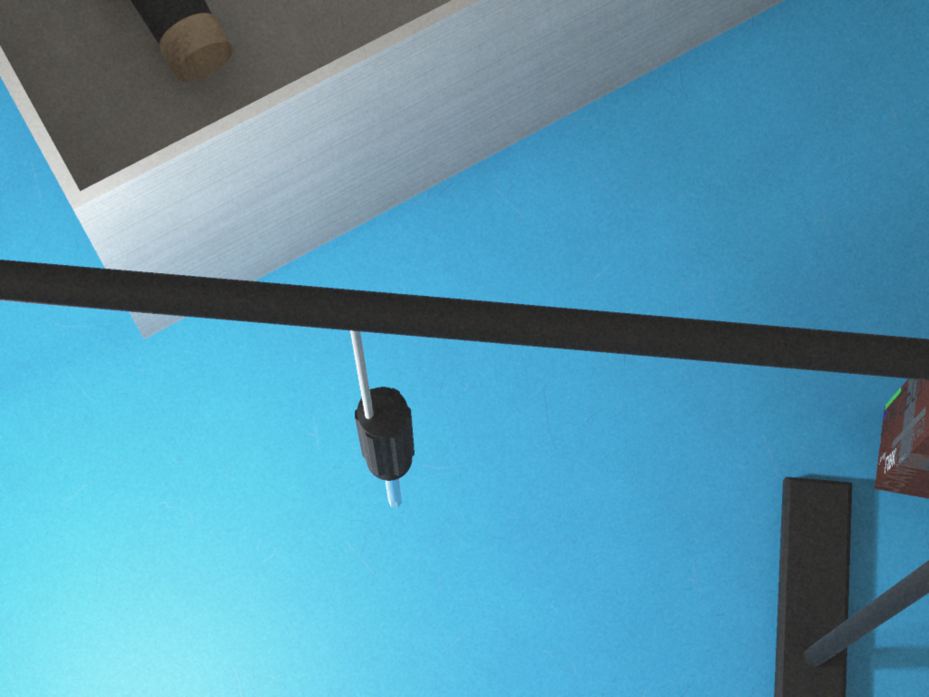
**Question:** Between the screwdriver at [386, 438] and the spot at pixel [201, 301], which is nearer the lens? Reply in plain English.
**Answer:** The closer one is the spot at pixel [201, 301].

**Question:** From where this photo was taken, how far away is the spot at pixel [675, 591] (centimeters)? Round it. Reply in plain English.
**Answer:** Depth: 84cm.

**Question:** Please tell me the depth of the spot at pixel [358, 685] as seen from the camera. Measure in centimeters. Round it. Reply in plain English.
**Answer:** About 83cm from the camera.

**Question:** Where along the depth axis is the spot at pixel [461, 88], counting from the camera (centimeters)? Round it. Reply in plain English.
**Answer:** The camera is 81cm from the spot at pixel [461, 88].

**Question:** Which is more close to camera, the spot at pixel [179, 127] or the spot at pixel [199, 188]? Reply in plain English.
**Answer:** The closer one is the spot at pixel [199, 188].

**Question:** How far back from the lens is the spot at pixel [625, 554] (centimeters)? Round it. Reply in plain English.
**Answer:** The spot at pixel [625, 554] sits about 85cm away.

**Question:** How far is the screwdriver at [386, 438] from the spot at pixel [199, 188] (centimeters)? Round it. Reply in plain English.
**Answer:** Looks like 30cm.

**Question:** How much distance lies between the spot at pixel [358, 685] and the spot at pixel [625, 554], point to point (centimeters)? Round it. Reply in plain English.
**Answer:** approx 13cm

